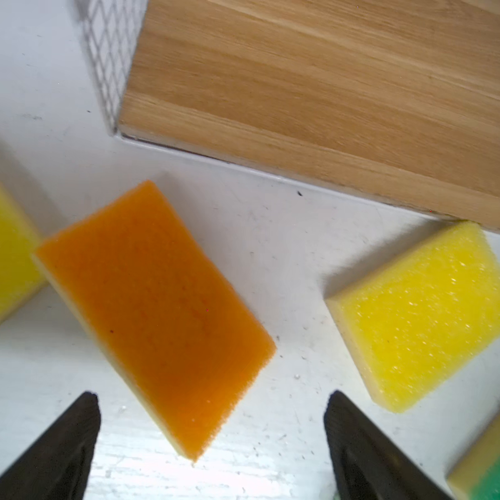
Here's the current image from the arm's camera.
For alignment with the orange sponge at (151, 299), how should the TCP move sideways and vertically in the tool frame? I'd say 2.7 cm left and 0.3 cm up.
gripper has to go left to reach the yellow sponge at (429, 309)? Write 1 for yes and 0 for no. 0
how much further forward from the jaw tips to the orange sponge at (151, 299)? 5.1 cm.
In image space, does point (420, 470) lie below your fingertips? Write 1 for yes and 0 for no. 1.
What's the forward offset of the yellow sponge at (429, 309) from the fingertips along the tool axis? About 7.6 cm, forward only.
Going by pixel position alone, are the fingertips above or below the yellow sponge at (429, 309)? The fingertips appear below the yellow sponge at (429, 309) in the picture.
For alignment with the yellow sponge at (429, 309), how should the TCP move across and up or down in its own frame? Shift 13.8 cm right and 2.5 cm down.
